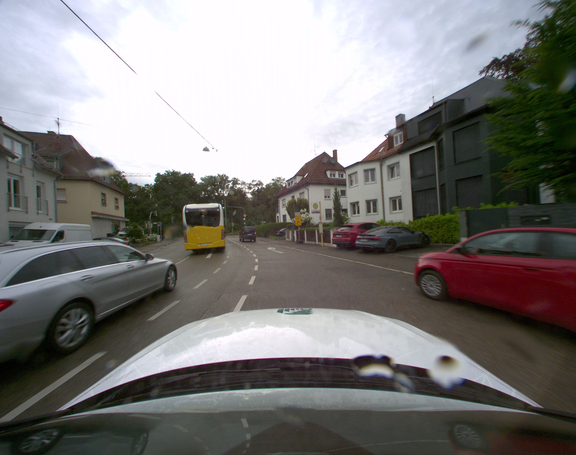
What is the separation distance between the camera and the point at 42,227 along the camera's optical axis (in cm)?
1426

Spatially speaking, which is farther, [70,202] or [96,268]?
[70,202]

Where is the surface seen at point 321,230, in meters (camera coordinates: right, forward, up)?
(2.27, 16.69, -0.35)

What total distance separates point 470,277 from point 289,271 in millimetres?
5036

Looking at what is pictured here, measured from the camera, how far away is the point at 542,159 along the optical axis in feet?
20.4

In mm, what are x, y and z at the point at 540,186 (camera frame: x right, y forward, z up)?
(7995, 6949, 1250)

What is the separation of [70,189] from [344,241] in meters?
29.2

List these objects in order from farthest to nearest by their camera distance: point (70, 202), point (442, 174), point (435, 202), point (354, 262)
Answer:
point (70, 202), point (435, 202), point (442, 174), point (354, 262)

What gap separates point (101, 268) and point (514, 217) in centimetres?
1027

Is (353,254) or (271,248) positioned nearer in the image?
(353,254)

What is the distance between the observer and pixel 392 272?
721cm

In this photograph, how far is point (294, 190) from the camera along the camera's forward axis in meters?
35.2

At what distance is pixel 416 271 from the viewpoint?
4830mm

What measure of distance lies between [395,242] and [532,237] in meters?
8.38

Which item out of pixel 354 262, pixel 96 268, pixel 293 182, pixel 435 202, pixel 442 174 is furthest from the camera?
pixel 293 182

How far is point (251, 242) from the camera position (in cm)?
2453

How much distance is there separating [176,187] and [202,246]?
202 ft

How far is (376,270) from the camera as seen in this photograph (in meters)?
7.51

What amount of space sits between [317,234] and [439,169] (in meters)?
10.1

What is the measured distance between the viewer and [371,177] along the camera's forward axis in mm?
26506

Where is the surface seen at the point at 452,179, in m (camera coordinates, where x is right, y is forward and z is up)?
(10.36, 13.95, 3.00)

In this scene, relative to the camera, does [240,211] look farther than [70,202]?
Yes

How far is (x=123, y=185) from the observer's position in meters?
59.0
